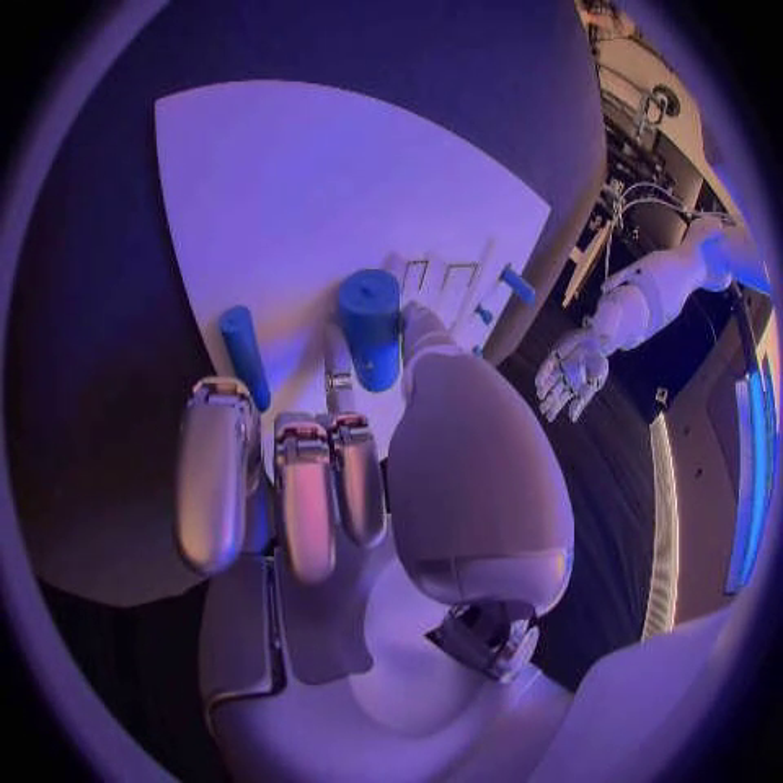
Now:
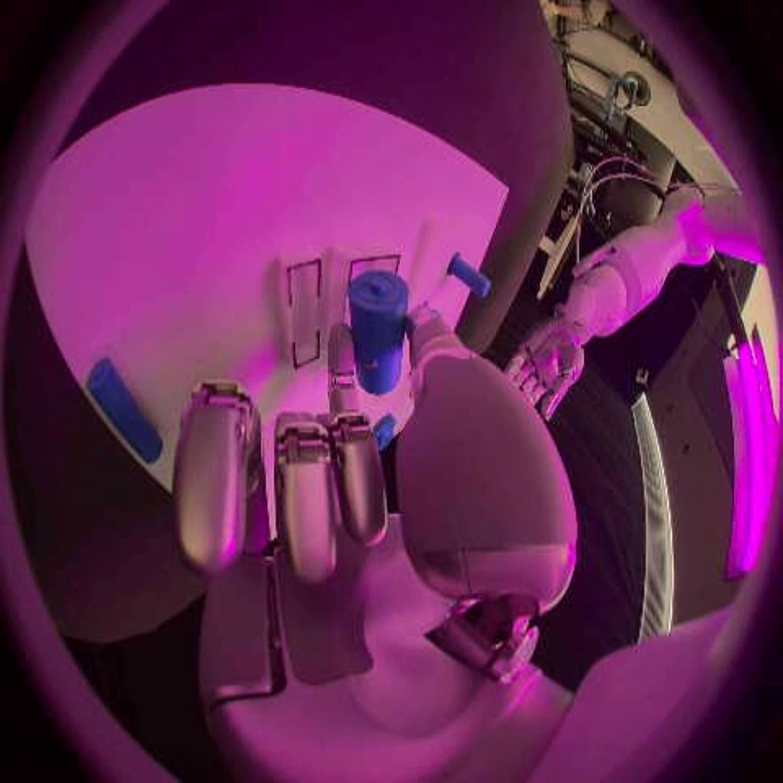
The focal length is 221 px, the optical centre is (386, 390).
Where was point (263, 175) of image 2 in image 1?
[393, 184]
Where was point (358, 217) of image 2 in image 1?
[447, 230]
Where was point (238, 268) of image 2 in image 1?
[361, 256]
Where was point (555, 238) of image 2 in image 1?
[584, 248]
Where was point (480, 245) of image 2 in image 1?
[522, 256]
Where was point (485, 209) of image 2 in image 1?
[532, 226]
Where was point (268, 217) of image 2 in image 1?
[390, 219]
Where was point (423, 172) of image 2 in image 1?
[494, 196]
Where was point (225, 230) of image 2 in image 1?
[358, 222]
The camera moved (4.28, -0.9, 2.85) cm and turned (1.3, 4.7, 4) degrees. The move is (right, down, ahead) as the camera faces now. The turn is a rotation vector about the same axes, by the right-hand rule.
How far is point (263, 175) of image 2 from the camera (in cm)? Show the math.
Same point in image 1: (393, 184)
Lens distortion: too large to triangulate
Depth by eye: about 6.9 cm
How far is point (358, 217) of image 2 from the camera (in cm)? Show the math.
Same point in image 1: (447, 230)
Lens distortion: too large to triangulate
Depth by eye: about 11.6 cm
